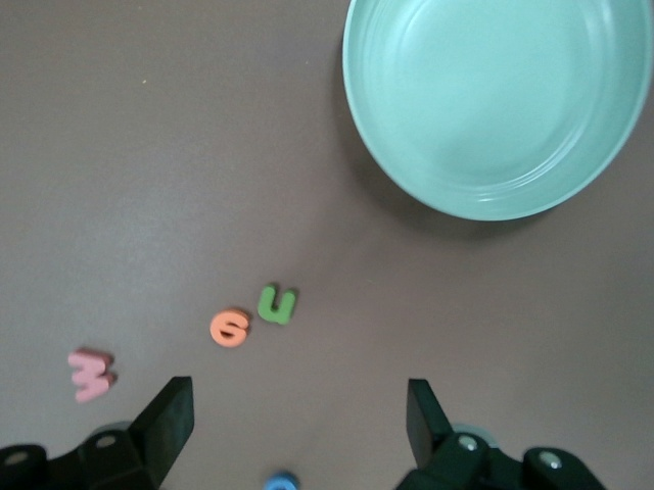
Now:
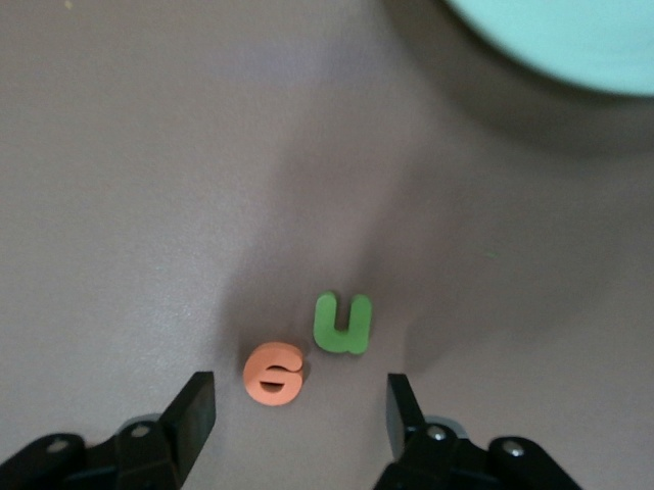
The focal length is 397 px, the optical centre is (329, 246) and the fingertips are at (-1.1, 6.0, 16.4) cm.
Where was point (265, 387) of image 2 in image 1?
[222, 335]
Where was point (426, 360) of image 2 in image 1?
[324, 334]
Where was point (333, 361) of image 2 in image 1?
[267, 327]
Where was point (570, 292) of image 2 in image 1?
[414, 309]
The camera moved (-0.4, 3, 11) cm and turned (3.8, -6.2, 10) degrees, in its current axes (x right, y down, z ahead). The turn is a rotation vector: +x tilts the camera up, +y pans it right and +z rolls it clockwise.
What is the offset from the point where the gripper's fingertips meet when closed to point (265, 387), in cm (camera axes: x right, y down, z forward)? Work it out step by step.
Match in image 1: (222, 335)
Lens distortion: small
Corrected for the turn = (222, 335) rotated by (-3.8, 6.2, -10) degrees = (284, 374)
Parallax in x = 284 - 265 = 19 px
Pixels from centre = 284 - 329 = -45 px
Depth = (focal length · move right - pixels from centre · move ahead) / parallax = (397 · (-0.4) - (-45) · 11) / 19 = (-158.8 - (-495)) / 19 = 336.2 / 19 = 17.7 cm
Right of the camera = (x - centre x) · depth / focal length = (265 - 329) · 17.7 / 397 = -2.9 cm
Down from the camera = (y - centre y) · depth / focal length = (387 - 246) · 17.7 / 397 = 6.3 cm
Offset = (right, down, depth) - fingertips = (-2.9, 6.3, 17.7) - (-1.1, 6.0, 16.4) = (-1.8, 0.3, 1.3) cm
Would closing now pinch that exact spot? maybe
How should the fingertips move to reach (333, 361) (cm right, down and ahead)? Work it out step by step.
Match in image 1: (267, 327)
Lens distortion: small
Corrected for the turn = (267, 327) rotated by (-3.8, 6.2, -10) degrees = (327, 360)
Parallax in x = 327 - 333 = -6 px, too small to triangulate
Estimated depth ≈ 17.4 cm
Right of the camera = (x - centre x) · depth / focal length = (333 - 329) · 17.4 / 397 = 0.2 cm
Down from the camera = (y - centre y) · depth / focal length = (361 - 246) · 17.4 / 397 = 5.0 cm
Offset = (right, down, depth) - fingertips = (0.2, 5.0, 17.4) - (-1.1, 6.0, 16.4) = (1.3, -1.0, 1.0) cm
Would closing now pinch that exact spot? maybe
